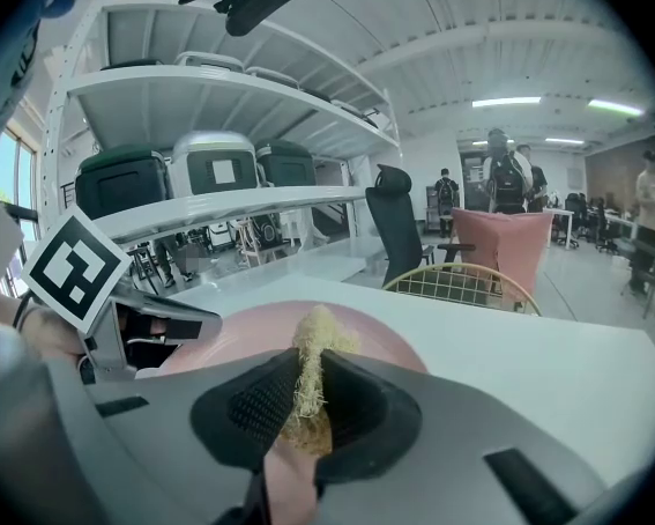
How far is the sponge at (318,341) from where the picture was taken? Round it.

Approximately 11cm.

Which would the camera see as farther away: the point at (350,346) or the plate at (236,341)?

The plate at (236,341).

Camera-to-point at (322,248) range? Round it.

Approximately 153cm.

How far is the point at (322,248) away from the point at (356,387)? Round it.

Approximately 147cm.

What distance is the point at (356,387) from the camera at? Round it.

Approximately 8cm.

Say which is more distant from the camera: the point at (425,155) or the point at (262,242).

The point at (425,155).

